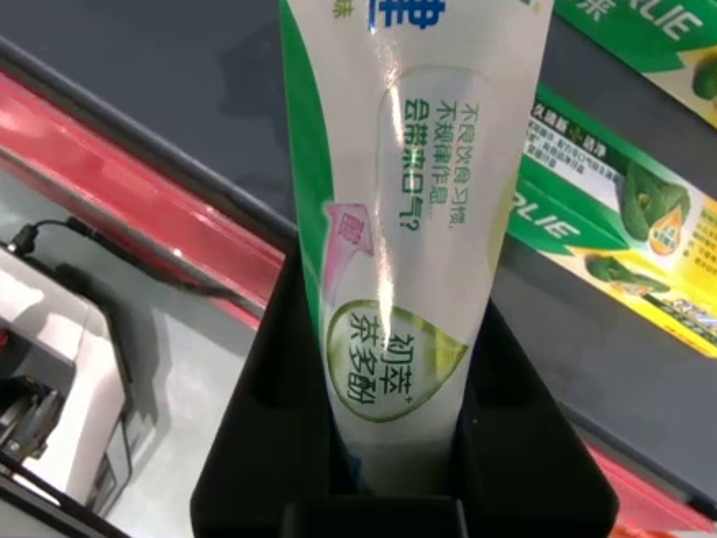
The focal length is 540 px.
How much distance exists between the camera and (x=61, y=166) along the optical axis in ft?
0.667

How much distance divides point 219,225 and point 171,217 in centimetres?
2.0

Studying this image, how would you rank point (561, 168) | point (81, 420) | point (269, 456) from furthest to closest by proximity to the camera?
point (81, 420)
point (561, 168)
point (269, 456)

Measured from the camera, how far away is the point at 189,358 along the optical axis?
1.013 meters

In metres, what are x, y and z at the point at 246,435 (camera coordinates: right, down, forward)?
(-0.015, 0.023, 0.074)

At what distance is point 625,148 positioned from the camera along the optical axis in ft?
0.585

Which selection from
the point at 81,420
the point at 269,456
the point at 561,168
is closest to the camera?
the point at 269,456

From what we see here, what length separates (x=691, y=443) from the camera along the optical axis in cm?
21.6

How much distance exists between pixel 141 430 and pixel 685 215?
1.015 metres

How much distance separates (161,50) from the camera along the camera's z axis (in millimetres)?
195

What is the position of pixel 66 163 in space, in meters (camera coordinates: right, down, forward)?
(-0.113, -0.041, 0.202)

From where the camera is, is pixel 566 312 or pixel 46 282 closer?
pixel 566 312

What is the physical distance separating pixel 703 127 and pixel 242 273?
0.655 ft

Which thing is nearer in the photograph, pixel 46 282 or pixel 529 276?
pixel 529 276

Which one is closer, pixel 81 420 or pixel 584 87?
pixel 584 87

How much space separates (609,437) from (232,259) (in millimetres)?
162

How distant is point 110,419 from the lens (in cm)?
87.3

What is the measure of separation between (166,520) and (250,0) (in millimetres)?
1047

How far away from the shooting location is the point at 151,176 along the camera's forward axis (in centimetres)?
19.9

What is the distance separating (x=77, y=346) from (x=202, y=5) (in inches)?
31.28

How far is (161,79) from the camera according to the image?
195 millimetres

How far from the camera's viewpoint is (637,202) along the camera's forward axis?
0.176 m

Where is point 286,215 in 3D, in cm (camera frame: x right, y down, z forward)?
(-2.8, -2.0, 20.3)
